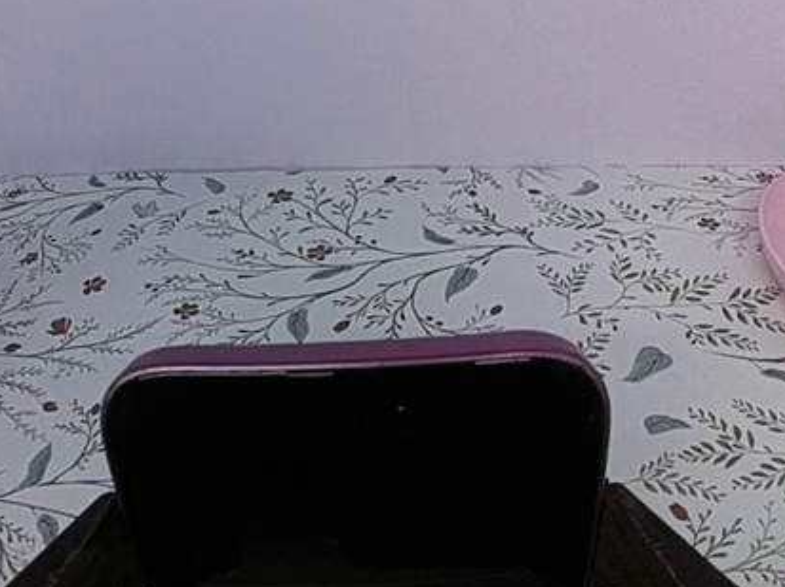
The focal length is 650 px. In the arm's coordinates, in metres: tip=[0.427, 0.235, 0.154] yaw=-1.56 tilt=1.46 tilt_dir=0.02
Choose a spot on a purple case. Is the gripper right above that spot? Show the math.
Purple case: at (360, 496)
Spot straight below the gripper: (364, 529)
Offset right in the image ≈ 0.001 m
Offset up in the image ≈ -0.004 m
Image right, in the arm's axes = (cos(yaw), sin(yaw)) = (cos(-1.56), sin(-1.56)) = (0.011, -1.000)
Image up, in the arm's axes = (-sin(yaw), cos(yaw)) = (1.000, 0.011)
Move = offset right × image right + offset up × image up = 0.001 × (0.011, -1.000) + (-0.004) × (1.000, 0.011) = (-0.004, -0.001) m
Target = tip + move = (0.427, 0.235) + (-0.004, -0.001) = (0.423, 0.234) m
Distance to move = √((-0.004)² + (-0.001)²) = 0.004 m
Lined up (within 0.02 m)? 0.004 < 0.02, so yes
